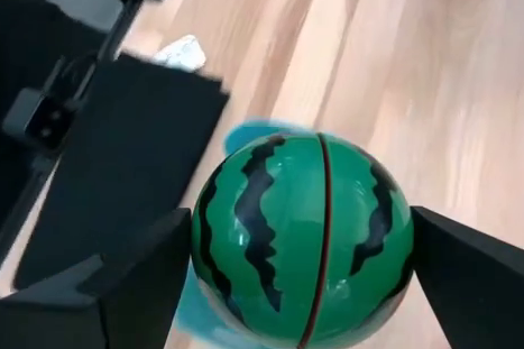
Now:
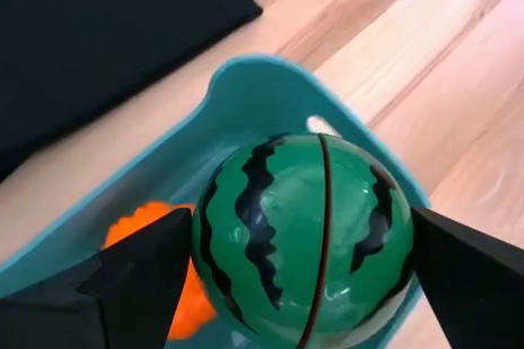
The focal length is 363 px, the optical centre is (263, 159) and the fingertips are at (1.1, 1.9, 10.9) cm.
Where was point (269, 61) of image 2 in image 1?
[243, 128]
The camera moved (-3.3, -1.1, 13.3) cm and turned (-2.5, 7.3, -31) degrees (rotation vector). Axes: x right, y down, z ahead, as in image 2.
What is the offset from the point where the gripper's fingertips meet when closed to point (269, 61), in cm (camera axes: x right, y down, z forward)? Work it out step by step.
Same point in image 1: (243, 128)
Lens distortion: small
Corrected for the turn = (243, 128) rotated by (2.5, -7.3, 31) degrees = (222, 94)
Shift in x = 222 - 269 = -47 px
Pixels from centre = 222 - 263 = -41 px
Depth = (focal length · move right - pixels from centre · move ahead) / shift = (363 · (-3.3) - (-41) · 13.3) / (-47) = (-1197.9 - (-545.3)) / (-47) = -652.6 / (-47) = 13.9 cm
Right of the camera = (x - centre x) · depth / focal length = (269 - 263) · 13.9 / 363 = 0.2 cm
Down from the camera = (y - centre y) · depth / focal length = (61 - 159) · 13.9 / 363 = -3.8 cm
From the fingertips = (right, down, depth) - fingertips = (0.2, -3.8, 13.9) - (1.1, 1.9, 10.9) = (-0.9, -5.7, 3.0) cm
If I closed now, would that point be between the fingertips? no
